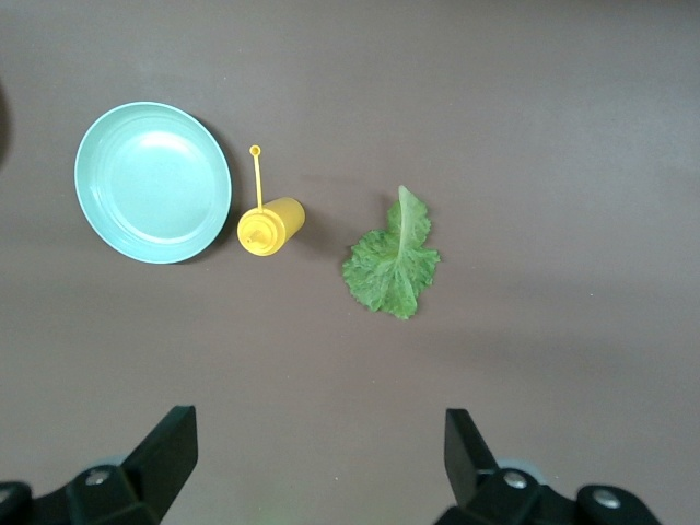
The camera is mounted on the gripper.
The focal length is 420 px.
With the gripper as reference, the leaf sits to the right.
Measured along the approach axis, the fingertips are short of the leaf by 15.0 inches.
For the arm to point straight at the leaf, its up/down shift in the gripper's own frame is 0.4 inches up.
